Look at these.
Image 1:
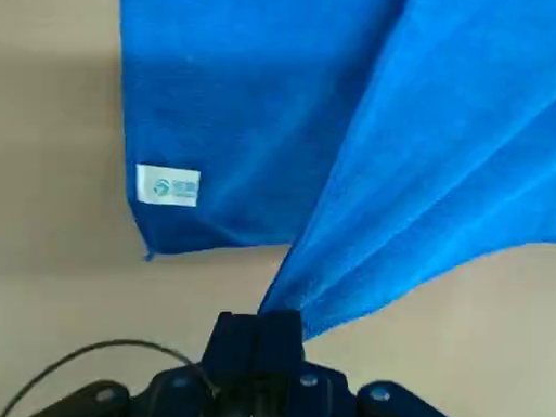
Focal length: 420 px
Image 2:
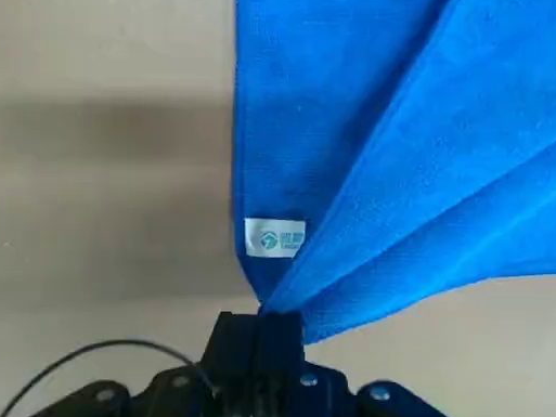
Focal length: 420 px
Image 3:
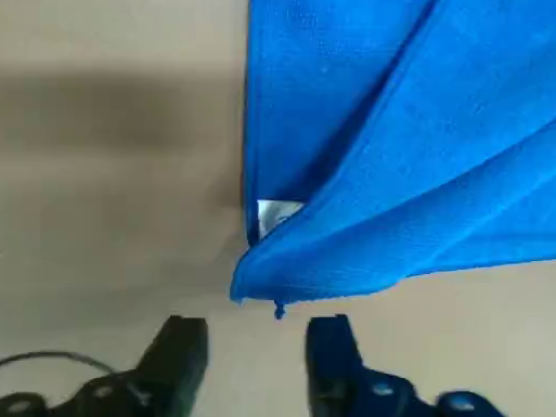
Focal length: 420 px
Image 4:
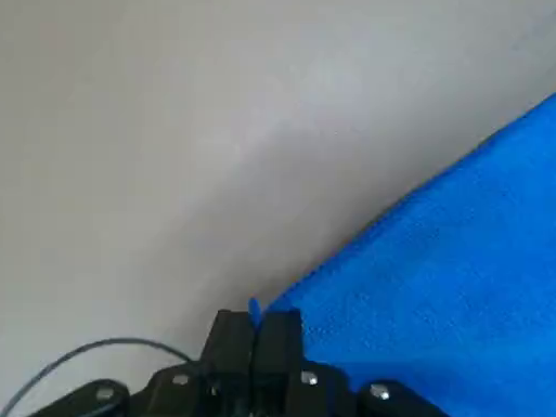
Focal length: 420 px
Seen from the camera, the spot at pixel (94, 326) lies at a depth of 25 centimetres.
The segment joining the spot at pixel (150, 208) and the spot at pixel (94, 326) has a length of 8 centimetres.
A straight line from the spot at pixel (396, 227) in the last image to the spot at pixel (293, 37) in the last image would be 11 centimetres long.
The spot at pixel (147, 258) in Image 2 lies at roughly 24 centimetres from the camera.
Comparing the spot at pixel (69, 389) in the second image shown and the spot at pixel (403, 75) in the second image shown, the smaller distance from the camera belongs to the spot at pixel (403, 75) in the second image shown.
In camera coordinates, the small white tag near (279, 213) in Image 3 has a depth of 20 centimetres.
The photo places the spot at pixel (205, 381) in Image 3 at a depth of 25 centimetres.
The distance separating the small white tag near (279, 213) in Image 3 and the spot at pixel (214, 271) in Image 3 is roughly 5 centimetres.
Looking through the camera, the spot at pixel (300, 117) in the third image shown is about 18 centimetres away.
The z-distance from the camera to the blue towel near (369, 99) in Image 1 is 23 centimetres.
